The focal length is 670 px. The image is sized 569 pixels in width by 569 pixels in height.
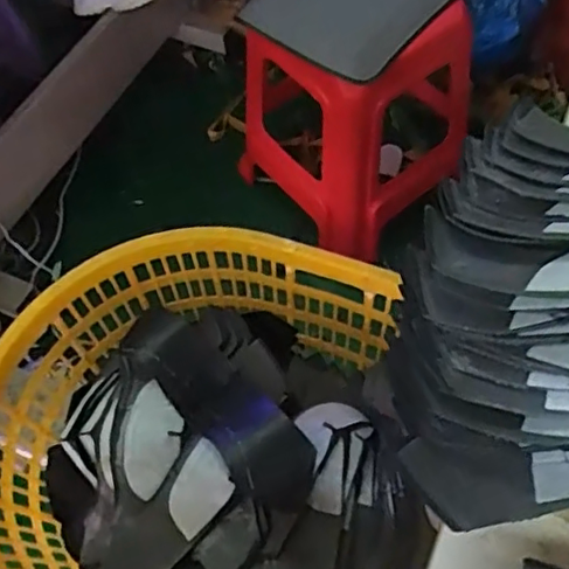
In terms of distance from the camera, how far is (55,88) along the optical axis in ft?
4.848

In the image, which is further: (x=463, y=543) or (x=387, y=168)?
(x=387, y=168)

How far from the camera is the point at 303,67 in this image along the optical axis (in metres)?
1.131

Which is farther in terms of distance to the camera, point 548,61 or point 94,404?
point 548,61

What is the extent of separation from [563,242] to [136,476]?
541mm

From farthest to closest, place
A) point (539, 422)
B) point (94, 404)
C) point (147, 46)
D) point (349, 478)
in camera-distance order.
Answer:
point (147, 46) → point (94, 404) → point (349, 478) → point (539, 422)

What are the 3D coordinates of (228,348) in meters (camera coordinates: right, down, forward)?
(-0.069, 0.078, 0.853)

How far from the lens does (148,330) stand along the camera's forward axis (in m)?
0.851

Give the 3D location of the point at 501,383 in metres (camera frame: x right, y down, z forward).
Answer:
(0.143, 0.065, 0.444)

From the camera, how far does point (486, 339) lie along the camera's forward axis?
17.41 inches

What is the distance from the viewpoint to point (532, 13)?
4.436 feet

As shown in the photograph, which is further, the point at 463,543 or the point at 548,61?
the point at 548,61

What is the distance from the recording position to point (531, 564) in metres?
0.441

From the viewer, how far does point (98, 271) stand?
32.87 inches

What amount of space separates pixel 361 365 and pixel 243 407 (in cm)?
22.7

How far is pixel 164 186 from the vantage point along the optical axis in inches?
66.89

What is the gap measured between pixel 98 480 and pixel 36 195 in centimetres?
89.6

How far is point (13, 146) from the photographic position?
1.394 m

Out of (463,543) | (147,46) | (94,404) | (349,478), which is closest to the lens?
(463,543)

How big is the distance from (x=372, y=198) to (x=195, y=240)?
1.774ft

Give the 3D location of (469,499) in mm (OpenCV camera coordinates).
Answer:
(122, 140, 452)

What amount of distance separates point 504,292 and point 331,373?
533mm

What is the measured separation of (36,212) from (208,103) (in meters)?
0.513
